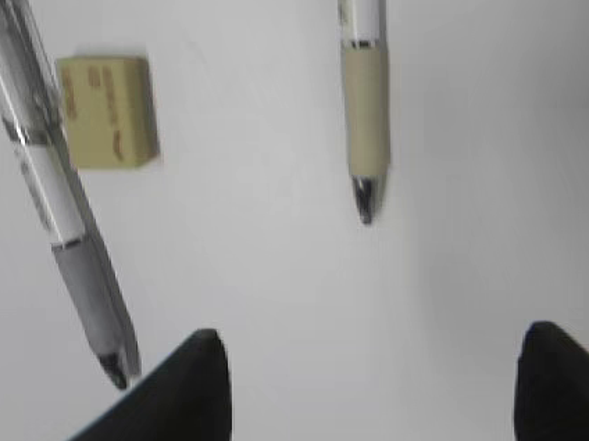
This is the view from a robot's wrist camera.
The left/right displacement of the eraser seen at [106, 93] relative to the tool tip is 0.07m to the left.
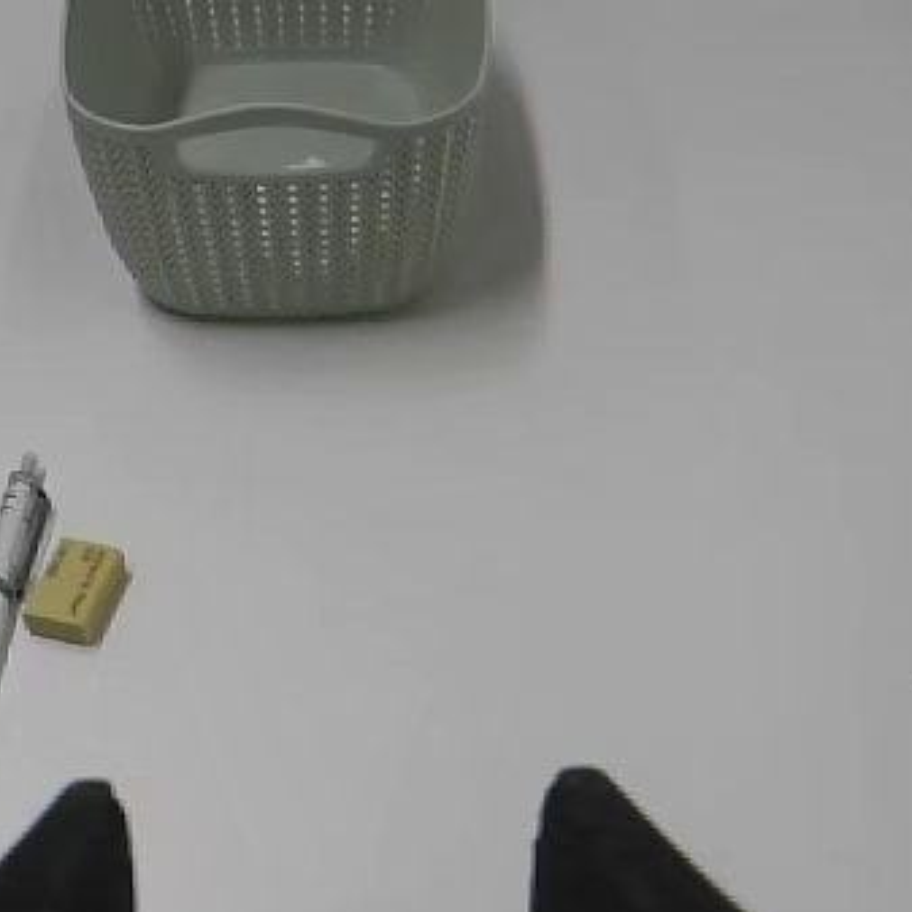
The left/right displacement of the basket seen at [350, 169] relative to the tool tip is 0.01m to the right.
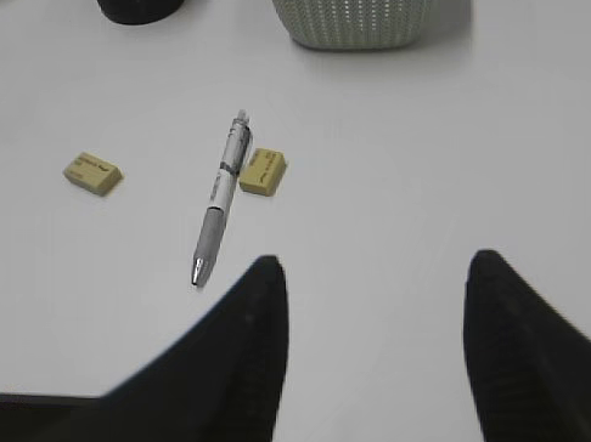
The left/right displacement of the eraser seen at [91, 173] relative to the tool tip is 0.19m to the left.
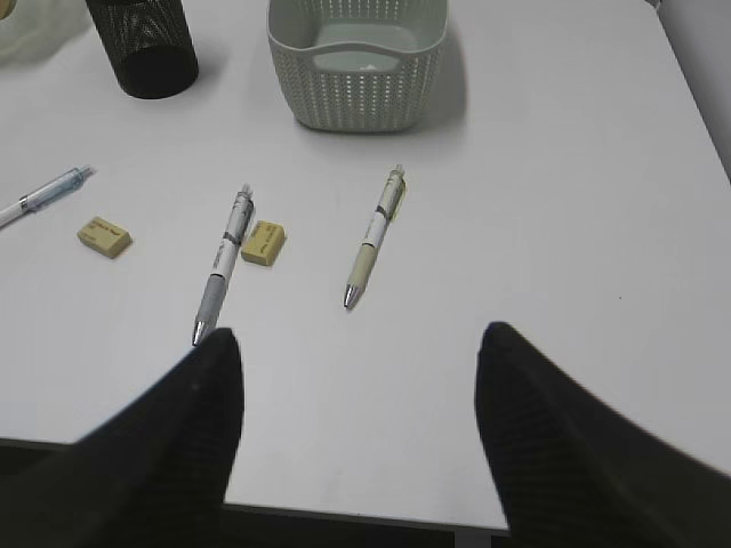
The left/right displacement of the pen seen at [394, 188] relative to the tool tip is 0.03m to the right.
